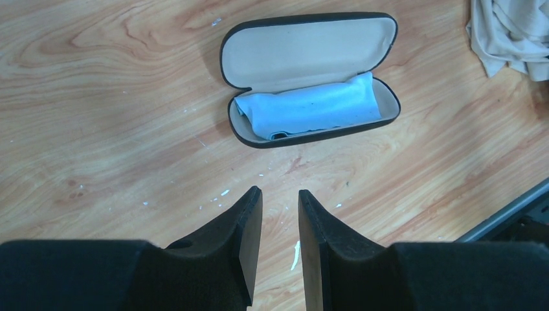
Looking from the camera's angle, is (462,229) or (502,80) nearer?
(502,80)

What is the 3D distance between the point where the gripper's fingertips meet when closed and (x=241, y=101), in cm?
11.5

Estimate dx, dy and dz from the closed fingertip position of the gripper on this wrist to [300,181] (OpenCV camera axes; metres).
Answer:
(0.023, 0.006, 0.141)

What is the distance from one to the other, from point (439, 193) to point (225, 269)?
363 mm

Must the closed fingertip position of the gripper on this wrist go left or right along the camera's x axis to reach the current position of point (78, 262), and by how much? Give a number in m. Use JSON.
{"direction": "left", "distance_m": 0.023}

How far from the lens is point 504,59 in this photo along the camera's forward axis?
0.332 meters

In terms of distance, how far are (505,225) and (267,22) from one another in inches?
16.87

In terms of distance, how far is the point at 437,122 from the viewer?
331 millimetres

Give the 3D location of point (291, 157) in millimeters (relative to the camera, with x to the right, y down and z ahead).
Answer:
(12, -1, 282)

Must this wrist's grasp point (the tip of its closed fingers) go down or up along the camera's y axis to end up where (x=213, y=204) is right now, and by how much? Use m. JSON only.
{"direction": "down", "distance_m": 0.025}

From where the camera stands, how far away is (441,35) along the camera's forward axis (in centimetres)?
31.2

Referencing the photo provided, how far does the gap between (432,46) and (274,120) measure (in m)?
0.209

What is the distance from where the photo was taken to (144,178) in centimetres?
24.4

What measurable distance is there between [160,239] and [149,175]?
6.1 centimetres

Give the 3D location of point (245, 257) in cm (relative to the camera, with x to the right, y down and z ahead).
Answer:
(-1.1, 3.2, 8.9)

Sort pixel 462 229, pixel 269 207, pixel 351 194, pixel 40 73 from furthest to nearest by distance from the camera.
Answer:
1. pixel 462 229
2. pixel 351 194
3. pixel 269 207
4. pixel 40 73

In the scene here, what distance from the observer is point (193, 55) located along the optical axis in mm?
238

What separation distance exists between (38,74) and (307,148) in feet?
0.754

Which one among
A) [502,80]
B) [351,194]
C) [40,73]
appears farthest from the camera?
[502,80]

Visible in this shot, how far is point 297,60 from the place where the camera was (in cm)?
25.0

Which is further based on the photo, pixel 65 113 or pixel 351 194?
pixel 351 194

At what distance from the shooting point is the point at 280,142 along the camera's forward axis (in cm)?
22.5

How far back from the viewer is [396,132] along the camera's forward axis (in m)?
0.316

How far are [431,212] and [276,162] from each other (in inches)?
8.69

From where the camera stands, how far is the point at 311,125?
24.4cm

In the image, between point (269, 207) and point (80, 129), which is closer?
point (80, 129)

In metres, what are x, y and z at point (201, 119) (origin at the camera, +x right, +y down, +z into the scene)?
(-0.070, -0.035, 0.249)
